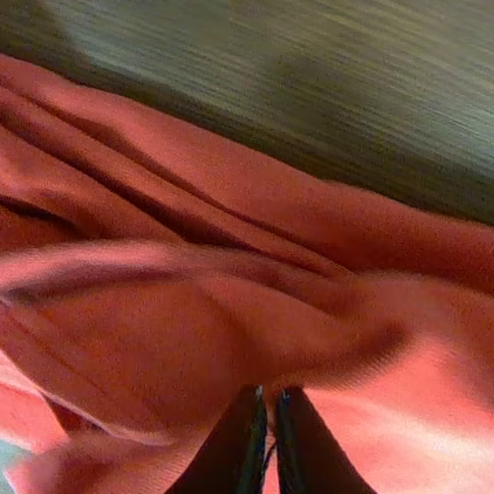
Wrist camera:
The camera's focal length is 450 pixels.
The left-right offset of the cloth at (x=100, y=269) with respect to the end effector is 49 millimeters left.
Counting only the direction the gripper points, the cloth is ahead of the jaw tips by 43 millimeters.
